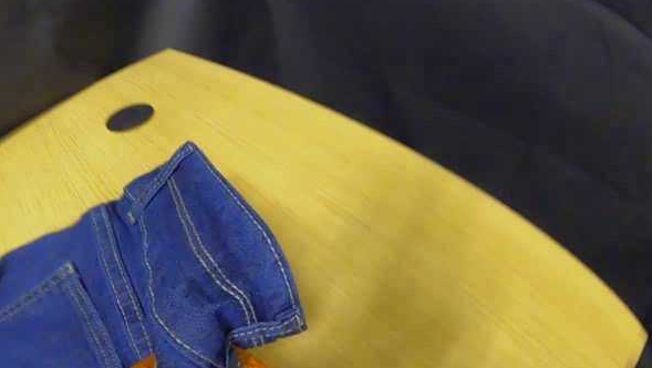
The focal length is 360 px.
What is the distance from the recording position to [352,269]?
21.1 centimetres

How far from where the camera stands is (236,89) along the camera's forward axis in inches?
14.24

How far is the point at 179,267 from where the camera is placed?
166 mm

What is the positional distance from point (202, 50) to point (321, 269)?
0.51 m

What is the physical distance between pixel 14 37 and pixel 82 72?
0.395 ft

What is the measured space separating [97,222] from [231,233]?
0.270 feet

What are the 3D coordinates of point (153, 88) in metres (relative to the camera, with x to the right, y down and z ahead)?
(-0.194, -0.134, 0.368)

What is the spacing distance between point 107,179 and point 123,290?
146 mm

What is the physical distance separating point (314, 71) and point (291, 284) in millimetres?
623

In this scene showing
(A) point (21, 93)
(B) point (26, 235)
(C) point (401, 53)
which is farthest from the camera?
(C) point (401, 53)

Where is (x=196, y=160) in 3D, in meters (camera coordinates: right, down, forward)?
(-0.079, -0.017, 0.208)

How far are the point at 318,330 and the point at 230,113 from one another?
0.24 meters

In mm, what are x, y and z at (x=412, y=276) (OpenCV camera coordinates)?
(57, 62, 210)

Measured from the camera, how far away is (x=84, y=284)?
152 millimetres

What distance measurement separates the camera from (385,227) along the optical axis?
0.24m

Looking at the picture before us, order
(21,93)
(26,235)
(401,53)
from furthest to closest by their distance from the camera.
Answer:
1. (401,53)
2. (21,93)
3. (26,235)

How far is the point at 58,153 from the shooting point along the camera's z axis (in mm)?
277

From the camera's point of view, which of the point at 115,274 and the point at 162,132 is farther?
the point at 162,132

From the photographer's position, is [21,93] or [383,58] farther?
[383,58]

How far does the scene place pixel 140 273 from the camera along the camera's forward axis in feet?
0.53

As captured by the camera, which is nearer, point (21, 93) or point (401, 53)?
point (21, 93)

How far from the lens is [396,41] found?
607mm

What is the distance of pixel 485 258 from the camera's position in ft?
0.73
